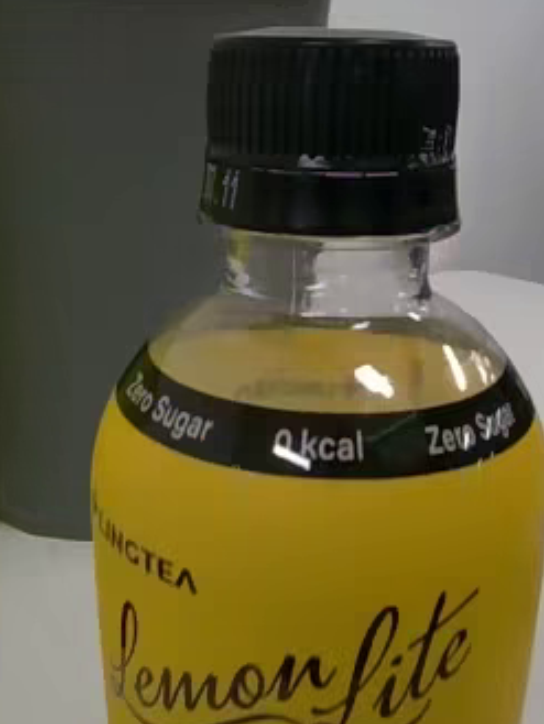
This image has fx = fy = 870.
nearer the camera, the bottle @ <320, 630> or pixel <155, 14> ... bottle @ <320, 630>
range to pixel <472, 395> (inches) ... 3.8
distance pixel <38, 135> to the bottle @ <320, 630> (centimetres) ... 25.5
